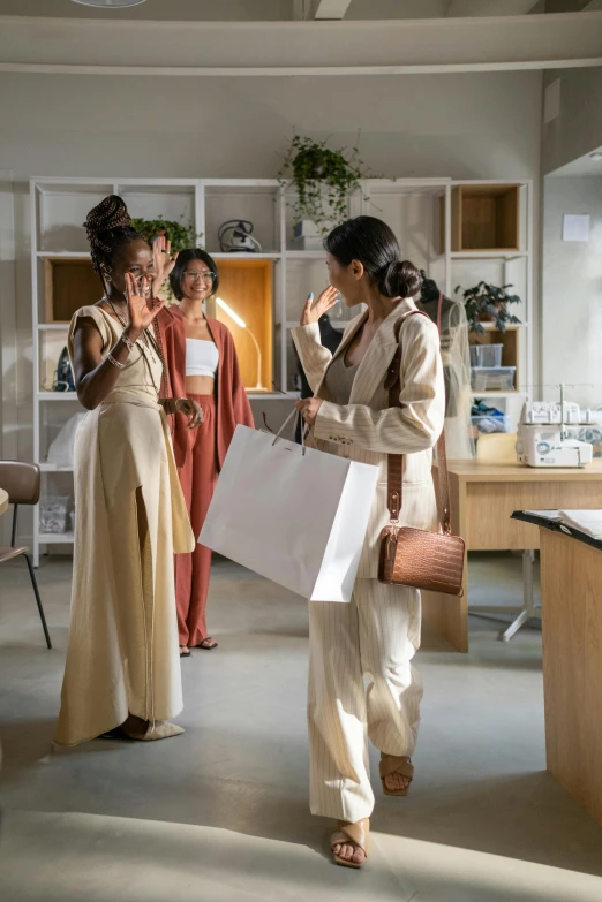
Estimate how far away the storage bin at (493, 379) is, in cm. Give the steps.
Opposite edges: (471, 379), (515, 378)
Real size across the view ≈ 30.6 cm
Size in pixels = √((515 − 471)² + (379 − 378)²) = 44 px
Focal length ≈ 910 px
Depth = focal length × real size ÷ size in pixels = 910 × 30.6 ÷ 44 = 632.9 cm
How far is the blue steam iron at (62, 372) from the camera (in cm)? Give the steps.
Opposite edges: (64, 346), (72, 391)
Real size across the view ≈ 30.7 cm
Size in pixels = √((72 − 64)² + (391 − 346)²) = 46 px
Depth = focal length × real size ÷ size in pixels = 910 × 30.7 ÷ 46 = 607.3 cm
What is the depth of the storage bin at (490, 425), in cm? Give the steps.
Opposite edges: (472, 424), (508, 423)
Real size across the view ≈ 25.0 cm
Size in pixels = √((508 − 472)² + (424 − 423)²) = 36 px
Depth = focal length × real size ÷ size in pixels = 910 × 25.0 ÷ 36 = 631.9 cm
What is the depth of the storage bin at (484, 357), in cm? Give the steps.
Opposite edges: (469, 355), (502, 355)
Real size across the view ≈ 22.7 cm
Size in pixels = 502 − 469 = 33 px
Depth = focal length × real size ÷ size in pixels = 910 × 22.7 ÷ 33 = 626.0 cm
